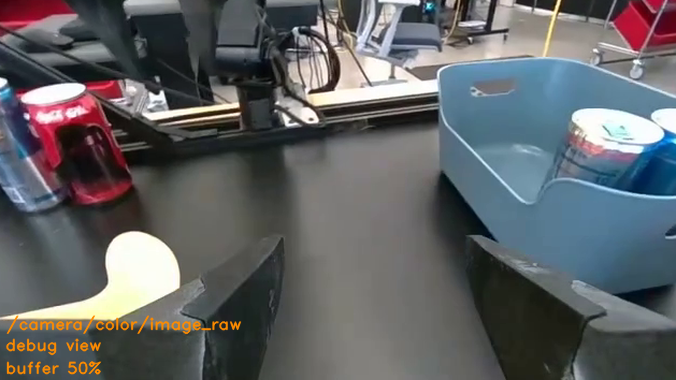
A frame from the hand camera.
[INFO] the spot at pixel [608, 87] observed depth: 37.4 cm
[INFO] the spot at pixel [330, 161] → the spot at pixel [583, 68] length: 31.9 cm
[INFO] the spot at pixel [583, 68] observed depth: 39.8 cm
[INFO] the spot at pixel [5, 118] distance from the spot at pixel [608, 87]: 61.7 cm
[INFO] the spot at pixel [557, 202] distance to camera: 23.6 cm
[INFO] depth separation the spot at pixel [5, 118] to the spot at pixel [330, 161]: 13.8 cm
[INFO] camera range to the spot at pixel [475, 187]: 34.8 cm
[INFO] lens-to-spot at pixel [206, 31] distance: 34.7 cm
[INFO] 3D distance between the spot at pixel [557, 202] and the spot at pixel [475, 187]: 11.4 cm
